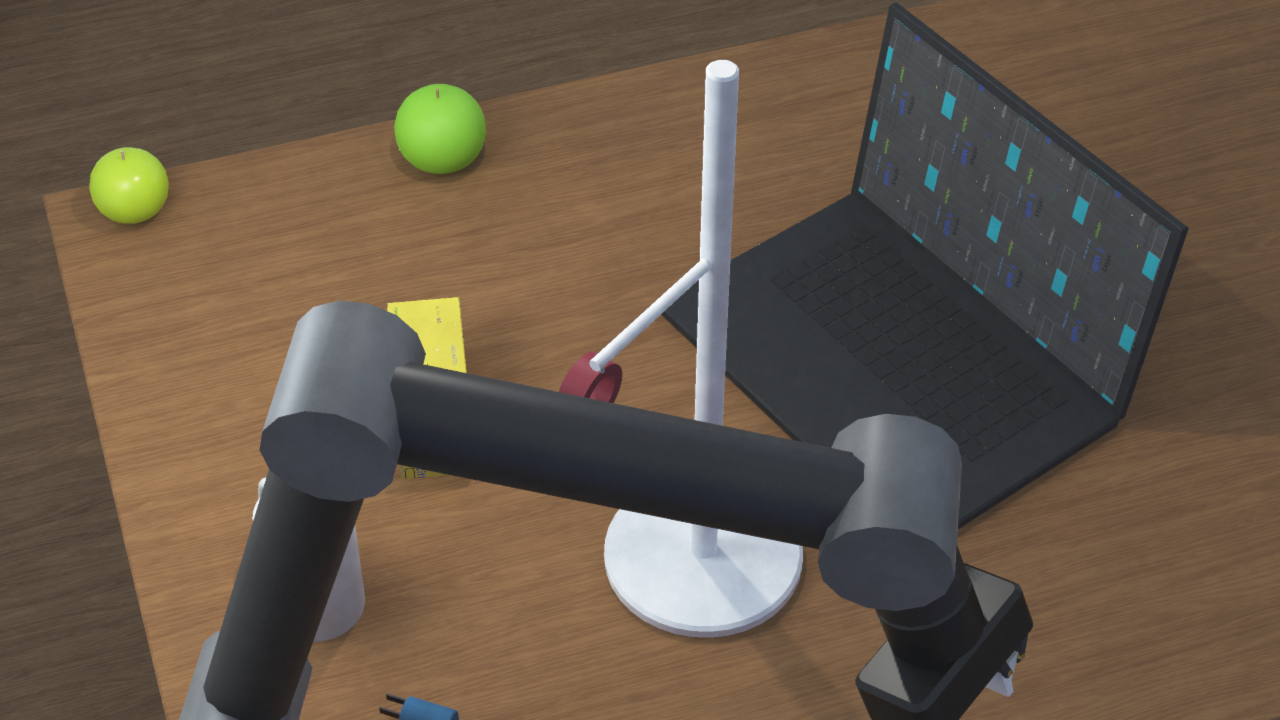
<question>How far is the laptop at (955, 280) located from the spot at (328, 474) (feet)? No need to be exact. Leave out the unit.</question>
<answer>3</answer>
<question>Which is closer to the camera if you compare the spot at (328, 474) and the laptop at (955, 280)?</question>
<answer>spot at (328, 474)</answer>
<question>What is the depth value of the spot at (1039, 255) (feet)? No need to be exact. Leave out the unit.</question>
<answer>7</answer>
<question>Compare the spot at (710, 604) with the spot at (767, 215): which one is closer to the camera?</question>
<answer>spot at (710, 604)</answer>
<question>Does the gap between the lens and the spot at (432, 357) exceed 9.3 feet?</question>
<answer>no</answer>
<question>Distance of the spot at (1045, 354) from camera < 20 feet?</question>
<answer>yes</answer>
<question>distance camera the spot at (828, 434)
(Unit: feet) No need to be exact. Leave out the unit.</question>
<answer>7</answer>
